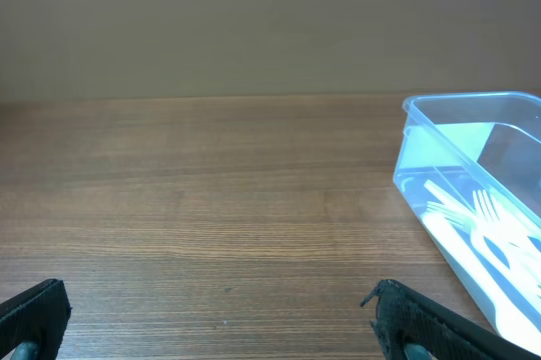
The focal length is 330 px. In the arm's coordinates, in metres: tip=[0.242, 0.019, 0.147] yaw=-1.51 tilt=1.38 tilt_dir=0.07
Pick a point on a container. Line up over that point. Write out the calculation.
Container: at (469, 170)
Going straight down, the gripper lands: below the image
Error right in the image: about 0.185 m
Error up in the image: about 0.149 m
Image right, in the arm's axes = (cos(yaw), sin(yaw)) = (cos(-1.51), sin(-1.51)) = (0.061, -0.998)
Image up, in the arm's axes = (-sin(yaw), cos(yaw)) = (0.998, 0.061)
Move = error right * image right + error up * image up = 0.185 * (0.061, -0.998) + 0.149 * (0.998, 0.061) = (0.160, -0.176) m
New position = tip + move = (0.242, 0.019) + (0.160, -0.176) = (0.402, -0.157) m
Distance to move = sqrt(0.160^2 + (-0.176)^2) = 0.238 m
Lined up before the move (within 0.02 m)? 0.238 >= 0.02, so no
